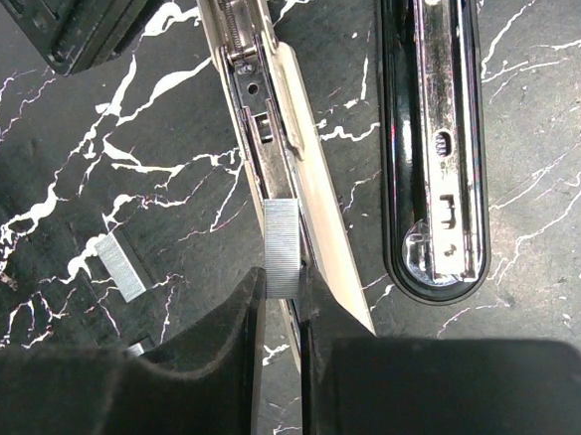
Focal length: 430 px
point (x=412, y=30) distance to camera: 14.9 centimeters
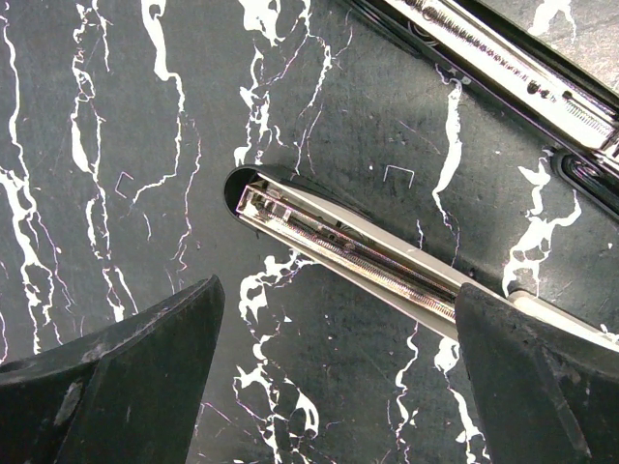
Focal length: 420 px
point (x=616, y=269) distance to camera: 17.1 centimeters
